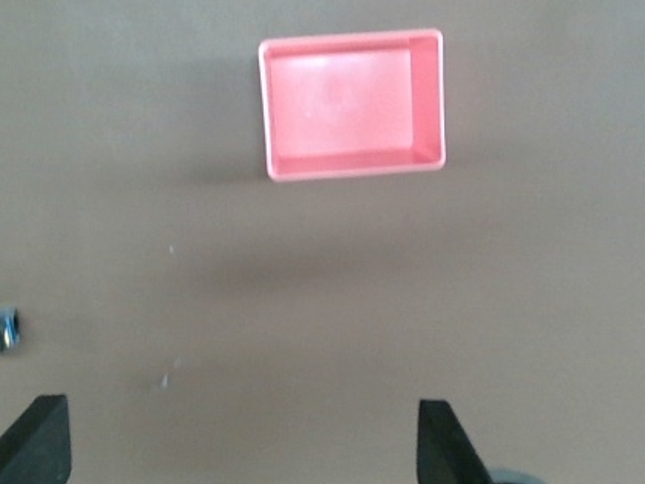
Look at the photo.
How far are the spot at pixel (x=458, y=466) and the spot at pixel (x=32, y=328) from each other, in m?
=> ~0.531 m.
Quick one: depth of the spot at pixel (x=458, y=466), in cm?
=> ~12.1 cm.
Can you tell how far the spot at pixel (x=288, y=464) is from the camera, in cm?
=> ~61.7 cm.
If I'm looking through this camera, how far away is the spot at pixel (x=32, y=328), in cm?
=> ~55.6 cm.
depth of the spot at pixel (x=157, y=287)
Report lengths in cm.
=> ~55.8 cm.
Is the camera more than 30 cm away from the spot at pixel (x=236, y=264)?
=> Yes.
